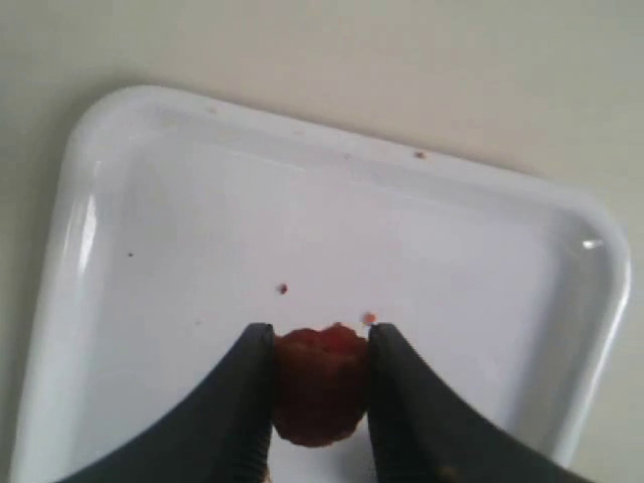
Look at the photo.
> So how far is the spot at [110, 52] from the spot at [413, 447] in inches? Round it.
7 inches
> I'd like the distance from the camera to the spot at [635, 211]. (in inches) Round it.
7 inches
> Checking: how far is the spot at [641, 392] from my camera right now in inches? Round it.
7 inches
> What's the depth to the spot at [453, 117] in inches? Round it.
7 inches
